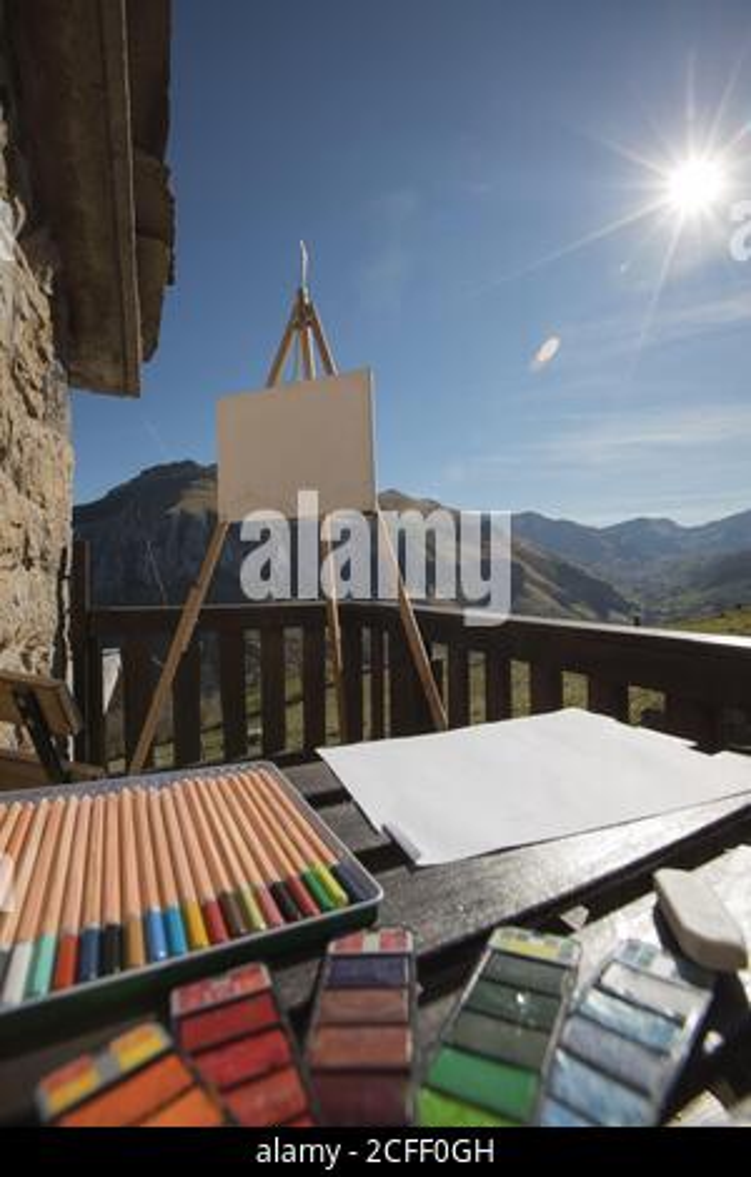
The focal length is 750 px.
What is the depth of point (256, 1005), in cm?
36.2
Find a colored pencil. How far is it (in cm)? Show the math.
Position in the image: (53, 907)
Endpoints: (36, 995), (73, 797)
Size in the image = sqrt((73 - 36)^2 + (995 - 797)^2) = 201 px
Actual size ≈ 10.0 cm
Distance = focal length * actual size / size in the image = 750 * 10.0 / 201 = 37.3 cm
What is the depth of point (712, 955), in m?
0.392
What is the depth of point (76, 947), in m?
0.381
